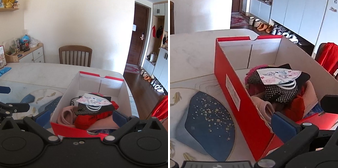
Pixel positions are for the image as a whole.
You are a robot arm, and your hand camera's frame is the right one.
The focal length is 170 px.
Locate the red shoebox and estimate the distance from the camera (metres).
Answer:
(237,85), 0.311 metres

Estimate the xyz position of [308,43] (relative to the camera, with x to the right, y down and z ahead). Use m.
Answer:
(0.818, -0.571, 2.374)

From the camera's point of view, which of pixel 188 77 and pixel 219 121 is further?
pixel 188 77

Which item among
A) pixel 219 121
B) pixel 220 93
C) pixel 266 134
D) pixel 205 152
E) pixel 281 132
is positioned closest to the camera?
pixel 281 132

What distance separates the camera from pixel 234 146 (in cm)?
32.3

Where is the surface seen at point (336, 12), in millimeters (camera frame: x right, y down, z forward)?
(1033, -815, 1756)

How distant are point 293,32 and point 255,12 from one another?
92.7cm

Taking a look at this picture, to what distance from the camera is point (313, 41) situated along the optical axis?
7.217 ft

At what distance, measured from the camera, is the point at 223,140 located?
0.327 m

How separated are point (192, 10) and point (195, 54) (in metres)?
0.887

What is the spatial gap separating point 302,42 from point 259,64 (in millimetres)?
2137

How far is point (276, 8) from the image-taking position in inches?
100.92

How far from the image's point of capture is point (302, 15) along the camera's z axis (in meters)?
2.190

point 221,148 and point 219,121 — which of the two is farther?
point 219,121

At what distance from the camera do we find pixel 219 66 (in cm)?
40.5

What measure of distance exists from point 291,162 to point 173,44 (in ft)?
2.020

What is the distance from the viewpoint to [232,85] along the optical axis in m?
0.337

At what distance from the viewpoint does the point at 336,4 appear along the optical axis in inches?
67.49

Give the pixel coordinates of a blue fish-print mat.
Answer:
(195, 126)
